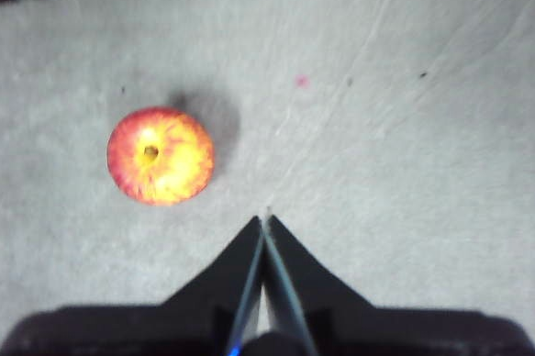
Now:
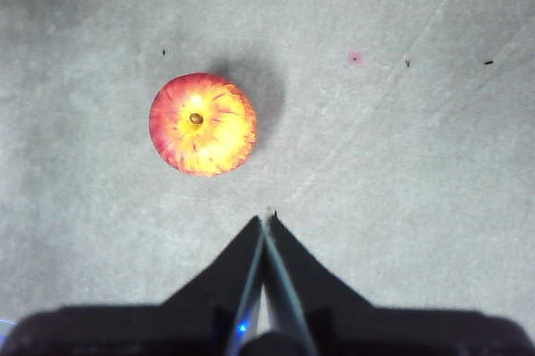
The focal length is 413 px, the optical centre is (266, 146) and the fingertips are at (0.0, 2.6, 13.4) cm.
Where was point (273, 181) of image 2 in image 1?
[235, 203]
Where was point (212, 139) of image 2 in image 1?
[167, 169]
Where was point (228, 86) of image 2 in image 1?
[180, 117]
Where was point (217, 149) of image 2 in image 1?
[173, 177]
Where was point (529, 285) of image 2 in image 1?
[486, 283]
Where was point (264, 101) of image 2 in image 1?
[221, 128]
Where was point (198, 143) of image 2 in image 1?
[154, 174]
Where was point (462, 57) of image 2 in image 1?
[399, 72]
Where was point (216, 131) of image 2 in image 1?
[170, 161]
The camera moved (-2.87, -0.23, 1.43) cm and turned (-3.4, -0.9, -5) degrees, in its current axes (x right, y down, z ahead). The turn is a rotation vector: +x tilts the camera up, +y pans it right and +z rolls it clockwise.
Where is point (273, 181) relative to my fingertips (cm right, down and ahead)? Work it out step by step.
In image 1: (235, 203)
Lens distortion: small
With the camera's turn undone = (235, 203) rotated by (3.4, 0.9, 5) degrees = (238, 176)
Disparity in x = 238 - 273 = -35 px
Pixels from centre = 238 - 266 = -28 px
Depth = (focal length * move right - pixels from centre * move ahead) / disparity = (413 * (-2.87) - (-28) * 1.43) / (-35) = (-1185.31 - (-40.04)) / (-35) = -1145.27 / (-35) = 32.7 cm
Right of the camera = (x - centre x) * depth / focal length = (273 - 266) * 32.7 / 413 = 0.6 cm
Down from the camera = (y - centre y) * depth / focal length = (181 - 146) * 32.7 / 413 = 2.8 cm
Offset = (right, down, depth) - fingertips = (0.6, 2.8, 32.7) - (0.0, 2.6, 13.4) = (0.6, 0.2, 19.3) cm
If I closed now, would that point be between the fingertips? no
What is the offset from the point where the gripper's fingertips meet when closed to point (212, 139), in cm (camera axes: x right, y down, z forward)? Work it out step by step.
In image 1: (167, 169)
Lens distortion: small
With the camera's turn undone = (167, 169) rotated by (3.4, 0.9, 5) degrees = (173, 136)
Disparity in x = 173 - 212 = -39 px
Pixels from centre = 173 - 266 = -93 px
Depth = (focal length * move right - pixels from centre * move ahead) / disparity = (413 * (-2.87) - (-93) * 1.43) / (-39) = (-1185.31 - (-132.99)) / (-39) = -1052.32 / (-39) = 27.0 cm
Right of the camera = (x - centre x) * depth / focal length = (212 - 266) * 27.0 / 413 = -3.5 cm
Down from the camera = (y - centre y) * depth / focal length = (139 - 146) * 27.0 / 413 = -0.5 cm
Offset = (right, down, depth) - fingertips = (-3.5, -0.5, 27.0) - (0.0, 2.6, 13.4) = (-3.5, -3.1, 13.6) cm
If I closed now, would that point be between the fingertips? no
